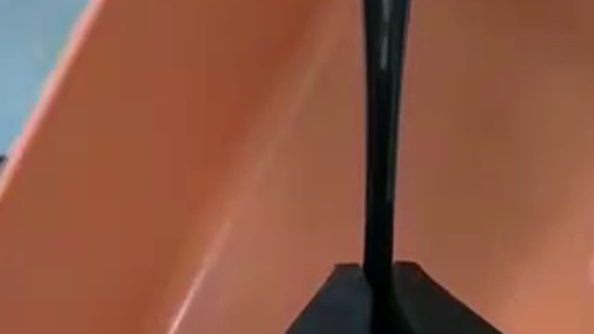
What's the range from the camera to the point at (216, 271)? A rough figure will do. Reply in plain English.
The point at (216, 271) has a depth from the camera of 21 cm.
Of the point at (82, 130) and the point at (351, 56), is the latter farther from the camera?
Yes.
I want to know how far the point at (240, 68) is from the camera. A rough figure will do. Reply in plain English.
The range from the camera to the point at (240, 68) is 19 cm.
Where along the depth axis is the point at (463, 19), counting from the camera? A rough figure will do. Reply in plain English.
The depth of the point at (463, 19) is 19 cm.
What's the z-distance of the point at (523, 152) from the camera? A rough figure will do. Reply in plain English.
Relative to the camera, the point at (523, 152) sits at a depth of 18 cm.
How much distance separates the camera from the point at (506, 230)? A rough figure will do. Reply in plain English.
The estimated depth of the point at (506, 230) from the camera is 18 cm.
